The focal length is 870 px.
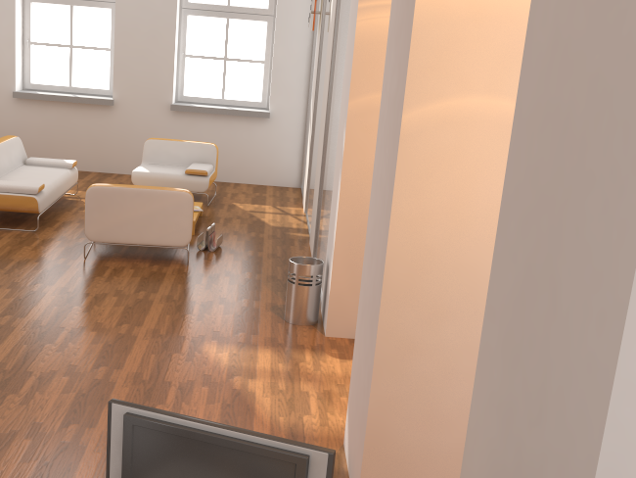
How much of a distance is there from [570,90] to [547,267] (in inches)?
12.0

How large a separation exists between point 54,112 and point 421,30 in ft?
30.5

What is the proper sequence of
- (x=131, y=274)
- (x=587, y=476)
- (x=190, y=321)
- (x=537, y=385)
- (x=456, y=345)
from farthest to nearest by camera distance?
(x=131, y=274) > (x=190, y=321) > (x=456, y=345) > (x=537, y=385) > (x=587, y=476)

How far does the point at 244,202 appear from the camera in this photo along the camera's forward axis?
10.7 m

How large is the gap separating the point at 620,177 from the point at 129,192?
636cm

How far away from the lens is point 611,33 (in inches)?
53.3

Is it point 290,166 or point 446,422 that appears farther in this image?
point 290,166

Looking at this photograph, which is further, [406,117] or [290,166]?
[290,166]

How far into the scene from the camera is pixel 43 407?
4475 mm

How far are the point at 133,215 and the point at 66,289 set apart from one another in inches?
41.9

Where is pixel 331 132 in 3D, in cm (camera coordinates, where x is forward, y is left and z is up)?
(726, -11, 88)

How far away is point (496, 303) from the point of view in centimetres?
185

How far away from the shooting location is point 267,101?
1212 centimetres

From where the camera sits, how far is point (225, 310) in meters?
6.40

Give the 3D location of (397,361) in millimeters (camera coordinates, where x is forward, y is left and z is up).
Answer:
(3582, -328, -508)

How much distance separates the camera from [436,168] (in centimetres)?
341

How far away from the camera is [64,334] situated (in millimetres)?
5574

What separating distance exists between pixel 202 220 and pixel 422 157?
245 inches

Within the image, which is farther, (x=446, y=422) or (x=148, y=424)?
(x=446, y=422)

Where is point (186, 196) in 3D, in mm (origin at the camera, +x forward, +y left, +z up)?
(7363, 1121, 361)

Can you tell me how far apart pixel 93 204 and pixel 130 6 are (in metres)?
5.00

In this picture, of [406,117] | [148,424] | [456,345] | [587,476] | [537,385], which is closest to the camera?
[587,476]

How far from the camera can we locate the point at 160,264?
7.46m
